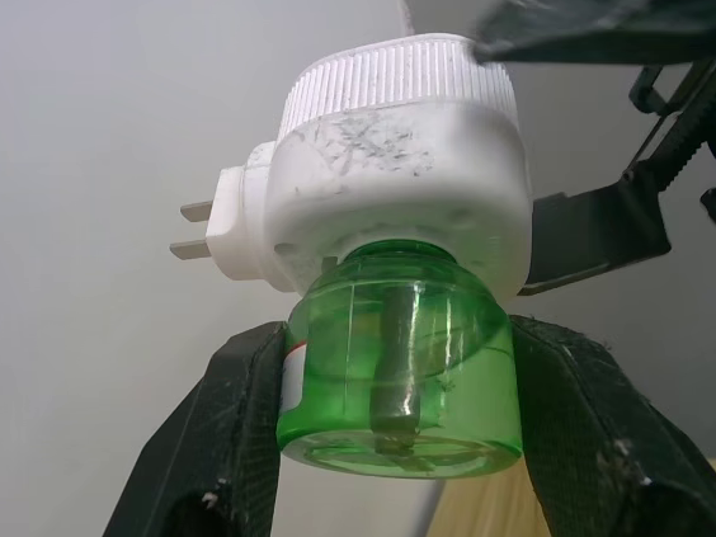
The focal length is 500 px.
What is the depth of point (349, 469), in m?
0.089
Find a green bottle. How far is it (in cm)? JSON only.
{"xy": [397, 389], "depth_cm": 7.1}
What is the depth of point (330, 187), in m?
0.081
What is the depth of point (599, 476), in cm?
6.2
